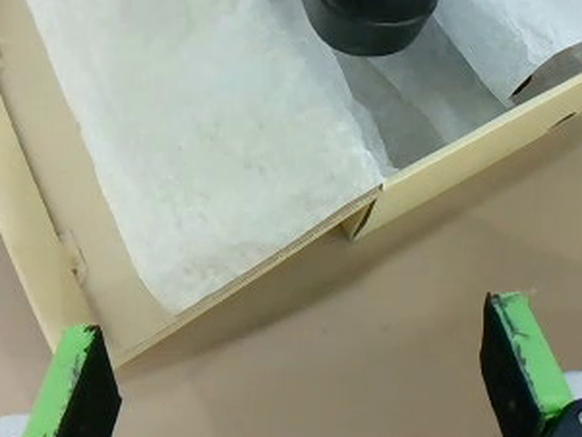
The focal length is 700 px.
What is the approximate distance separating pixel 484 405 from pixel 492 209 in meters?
0.133

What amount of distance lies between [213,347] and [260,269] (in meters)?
0.078

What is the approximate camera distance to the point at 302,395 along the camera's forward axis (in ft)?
1.478

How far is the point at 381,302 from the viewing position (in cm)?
46.4

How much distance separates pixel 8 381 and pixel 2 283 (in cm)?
7.2

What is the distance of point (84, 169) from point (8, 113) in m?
0.088

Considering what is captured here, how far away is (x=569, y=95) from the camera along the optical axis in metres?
0.400

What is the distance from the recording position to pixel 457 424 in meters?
0.436

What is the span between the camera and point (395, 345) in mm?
455

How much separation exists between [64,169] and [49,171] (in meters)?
0.013

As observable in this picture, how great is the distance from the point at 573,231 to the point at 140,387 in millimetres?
314

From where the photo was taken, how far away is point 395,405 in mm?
444

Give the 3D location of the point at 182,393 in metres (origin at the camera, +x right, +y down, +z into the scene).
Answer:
(-0.071, 0.117, 0.457)

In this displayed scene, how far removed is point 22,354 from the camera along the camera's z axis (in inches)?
18.42

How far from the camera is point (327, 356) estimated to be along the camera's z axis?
456 mm

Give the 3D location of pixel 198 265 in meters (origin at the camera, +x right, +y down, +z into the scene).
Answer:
(-0.059, 0.031, 0.446)

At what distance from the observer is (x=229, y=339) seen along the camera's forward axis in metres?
0.466

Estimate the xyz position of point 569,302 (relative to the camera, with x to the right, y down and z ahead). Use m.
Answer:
(0.187, 0.060, 0.451)
